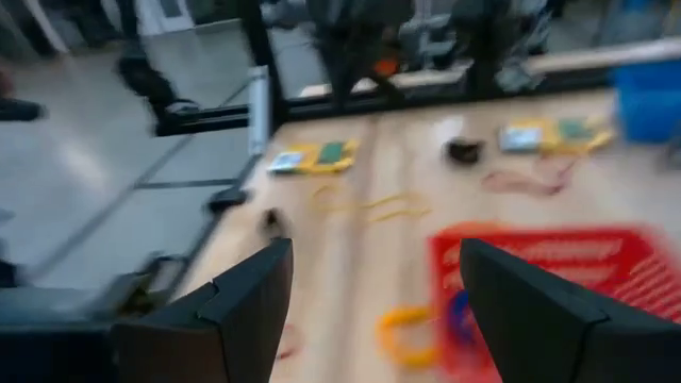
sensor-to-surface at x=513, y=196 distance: 38.2 centimetres
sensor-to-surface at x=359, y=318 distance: 29.1 centimetres
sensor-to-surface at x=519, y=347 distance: 7.6 centimetres
